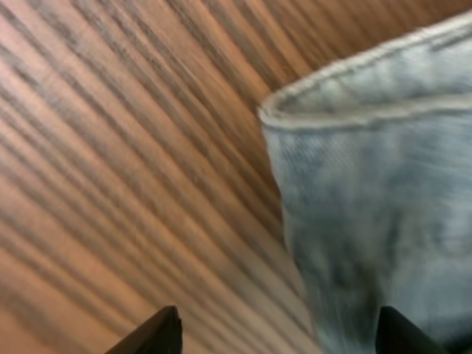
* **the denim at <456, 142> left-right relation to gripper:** right
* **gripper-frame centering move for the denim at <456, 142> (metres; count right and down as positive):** [0.042, -0.045]
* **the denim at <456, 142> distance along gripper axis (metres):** 0.013
